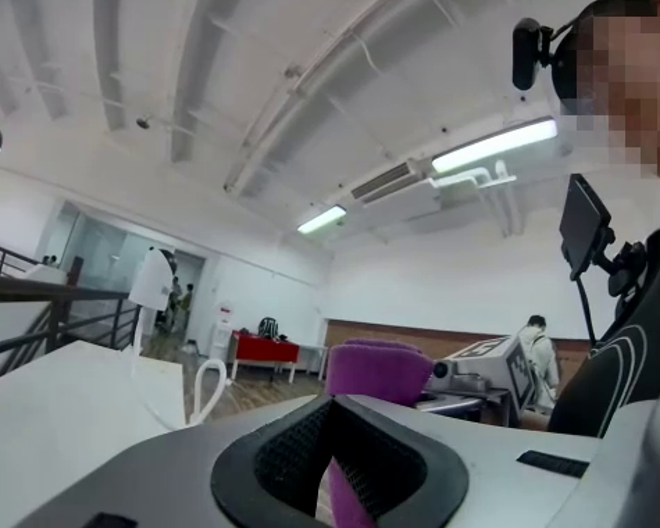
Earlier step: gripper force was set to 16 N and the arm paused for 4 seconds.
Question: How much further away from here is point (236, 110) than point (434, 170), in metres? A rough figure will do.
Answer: 0.4 metres

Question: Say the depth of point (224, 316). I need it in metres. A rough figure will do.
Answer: 3.8 metres

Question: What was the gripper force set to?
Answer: The gripper force was set to 16 N.

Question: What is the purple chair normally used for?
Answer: Sitting on

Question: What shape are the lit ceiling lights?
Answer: Long and rectangular

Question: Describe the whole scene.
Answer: This is an indoor room with white walls, a white beamed ceiling and bright ceiling lights. A purple chair stands near the middle, with a red-covered table and a dark railing further back on the left. A person in a light top is in the background on the right, and another person's blurred face is at the upper right edge.

